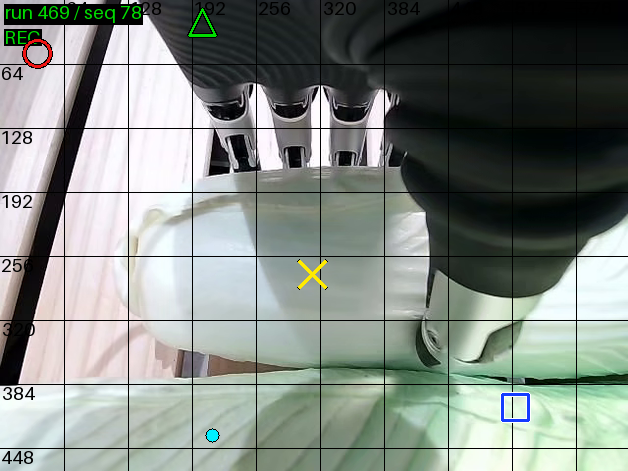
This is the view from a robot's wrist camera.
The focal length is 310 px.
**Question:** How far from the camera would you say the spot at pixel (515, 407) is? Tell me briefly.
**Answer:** Around 11.2 cm.

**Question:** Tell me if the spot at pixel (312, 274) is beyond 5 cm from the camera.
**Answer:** yes

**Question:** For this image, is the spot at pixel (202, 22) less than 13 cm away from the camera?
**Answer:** yes

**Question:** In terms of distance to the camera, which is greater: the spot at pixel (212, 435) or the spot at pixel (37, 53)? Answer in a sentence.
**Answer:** My answer is the spot at pixel (37, 53).

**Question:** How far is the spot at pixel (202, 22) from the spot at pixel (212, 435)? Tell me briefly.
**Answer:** Estimated: 11.5 cm.

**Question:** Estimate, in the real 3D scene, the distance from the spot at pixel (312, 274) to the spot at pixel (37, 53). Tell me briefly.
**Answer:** About 20.0 cm apart.

